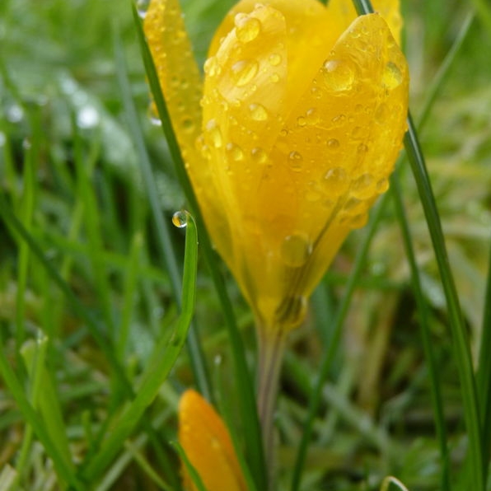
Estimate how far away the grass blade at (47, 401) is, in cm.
14.3
